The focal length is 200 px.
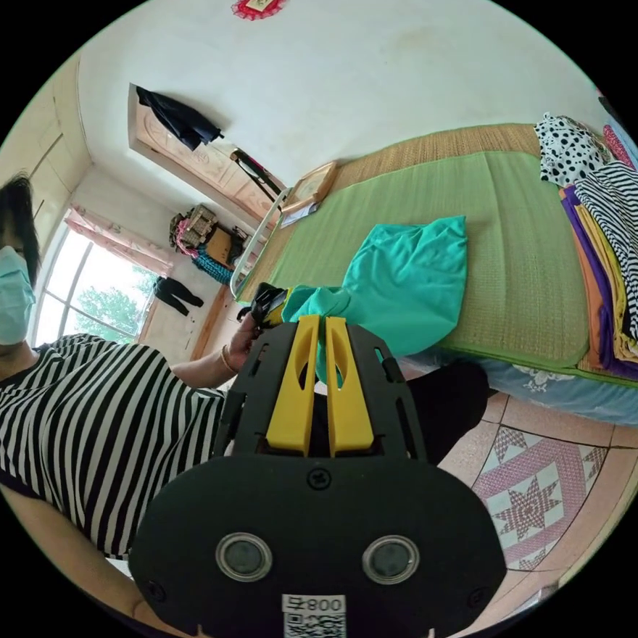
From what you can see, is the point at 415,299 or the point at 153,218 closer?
the point at 415,299

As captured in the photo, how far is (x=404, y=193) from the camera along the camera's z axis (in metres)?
0.692

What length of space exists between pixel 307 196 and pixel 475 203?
0.977 metres

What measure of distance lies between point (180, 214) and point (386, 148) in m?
3.043

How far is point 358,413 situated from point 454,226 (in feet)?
1.990

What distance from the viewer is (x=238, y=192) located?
2.081 m

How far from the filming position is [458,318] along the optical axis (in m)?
0.397

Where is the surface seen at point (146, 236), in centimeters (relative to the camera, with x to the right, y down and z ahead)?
(-301.5, -145.1, 258.4)

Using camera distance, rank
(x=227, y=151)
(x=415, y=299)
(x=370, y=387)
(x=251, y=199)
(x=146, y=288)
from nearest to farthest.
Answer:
(x=370, y=387) → (x=415, y=299) → (x=227, y=151) → (x=251, y=199) → (x=146, y=288)

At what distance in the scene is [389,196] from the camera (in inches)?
29.20

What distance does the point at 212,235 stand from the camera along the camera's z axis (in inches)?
104.59

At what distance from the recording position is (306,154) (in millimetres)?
1198

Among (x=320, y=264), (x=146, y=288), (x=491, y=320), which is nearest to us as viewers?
(x=491, y=320)

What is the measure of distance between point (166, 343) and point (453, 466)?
4.209m

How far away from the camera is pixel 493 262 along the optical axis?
0.380 metres

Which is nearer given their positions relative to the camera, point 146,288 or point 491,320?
point 491,320

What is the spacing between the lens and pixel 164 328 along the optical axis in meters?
3.033

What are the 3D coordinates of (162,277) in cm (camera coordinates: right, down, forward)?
(-278.0, -74.9, 290.5)

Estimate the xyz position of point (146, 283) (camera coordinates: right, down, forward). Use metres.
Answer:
(-3.107, -0.657, 2.811)

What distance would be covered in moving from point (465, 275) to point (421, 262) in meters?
0.127

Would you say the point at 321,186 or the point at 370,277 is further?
the point at 321,186

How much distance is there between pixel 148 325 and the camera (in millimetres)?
2847

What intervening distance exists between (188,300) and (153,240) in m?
1.294
